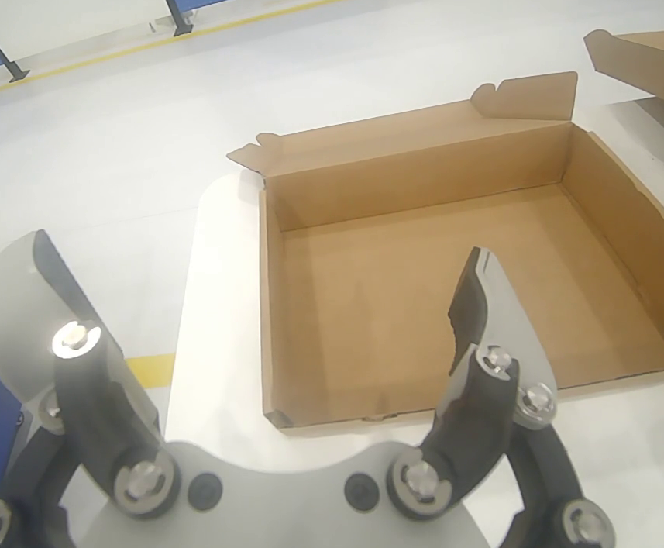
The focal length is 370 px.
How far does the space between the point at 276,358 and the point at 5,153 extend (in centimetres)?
265.9

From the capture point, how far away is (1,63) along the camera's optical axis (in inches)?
95.57

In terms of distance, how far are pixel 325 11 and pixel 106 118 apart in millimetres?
1616

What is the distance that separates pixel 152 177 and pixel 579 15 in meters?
2.393

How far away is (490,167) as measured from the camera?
1.257 ft

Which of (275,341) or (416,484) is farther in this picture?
(275,341)

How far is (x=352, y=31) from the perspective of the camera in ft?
6.984

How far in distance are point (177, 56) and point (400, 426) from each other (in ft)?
9.116

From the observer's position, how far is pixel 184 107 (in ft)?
6.294

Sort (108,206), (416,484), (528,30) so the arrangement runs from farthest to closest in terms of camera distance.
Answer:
(528,30)
(108,206)
(416,484)

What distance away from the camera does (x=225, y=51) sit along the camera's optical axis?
2.222 m

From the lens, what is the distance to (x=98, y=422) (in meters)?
0.066

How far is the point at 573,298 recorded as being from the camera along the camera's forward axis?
332 millimetres

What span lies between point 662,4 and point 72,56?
3.979 m

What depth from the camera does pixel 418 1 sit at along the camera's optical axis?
224.3 cm

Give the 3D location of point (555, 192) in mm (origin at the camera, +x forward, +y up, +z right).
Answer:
(395, 84, 230)

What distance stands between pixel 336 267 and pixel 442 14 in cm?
241.1

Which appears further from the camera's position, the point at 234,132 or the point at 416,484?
the point at 234,132

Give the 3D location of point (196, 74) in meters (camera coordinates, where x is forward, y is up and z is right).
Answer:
(2.114, 1.245, -0.840)

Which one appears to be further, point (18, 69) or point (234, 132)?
point (18, 69)

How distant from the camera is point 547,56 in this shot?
1.751 metres

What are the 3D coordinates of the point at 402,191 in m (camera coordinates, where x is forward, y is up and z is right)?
(0.391, 0.086, 0.074)

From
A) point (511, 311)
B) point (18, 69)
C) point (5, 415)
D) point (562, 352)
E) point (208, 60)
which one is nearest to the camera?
point (511, 311)
